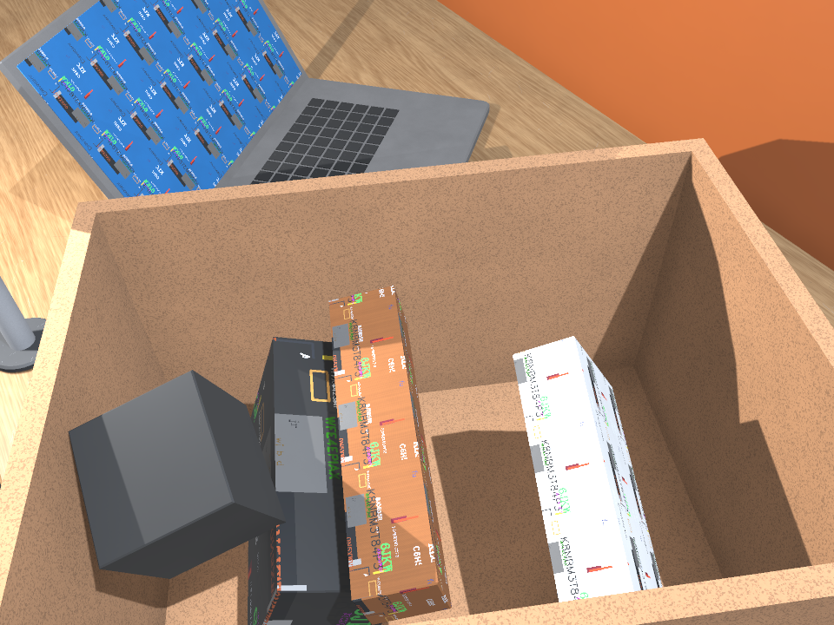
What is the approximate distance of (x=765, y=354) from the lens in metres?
0.436

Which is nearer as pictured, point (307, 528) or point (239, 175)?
point (307, 528)

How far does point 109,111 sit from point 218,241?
0.973 feet

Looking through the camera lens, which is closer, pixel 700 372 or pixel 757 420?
pixel 757 420

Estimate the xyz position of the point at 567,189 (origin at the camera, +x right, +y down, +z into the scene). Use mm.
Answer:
(98, -80, 508)

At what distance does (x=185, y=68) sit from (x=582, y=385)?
0.577 meters

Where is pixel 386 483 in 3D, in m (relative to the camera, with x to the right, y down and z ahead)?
(-0.016, 0.090, 0.408)

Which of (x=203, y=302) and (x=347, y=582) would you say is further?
(x=203, y=302)

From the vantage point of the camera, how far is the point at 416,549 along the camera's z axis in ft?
1.253

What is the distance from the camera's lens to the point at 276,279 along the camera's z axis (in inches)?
20.90

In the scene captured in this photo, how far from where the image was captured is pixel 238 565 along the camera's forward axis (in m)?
0.544

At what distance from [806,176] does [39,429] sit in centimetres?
66.6

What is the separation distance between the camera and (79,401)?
0.411 metres

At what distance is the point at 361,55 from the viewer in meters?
1.043

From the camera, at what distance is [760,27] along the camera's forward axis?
695 millimetres

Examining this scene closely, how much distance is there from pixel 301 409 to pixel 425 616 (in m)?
0.169

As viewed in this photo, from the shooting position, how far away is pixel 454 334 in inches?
23.48
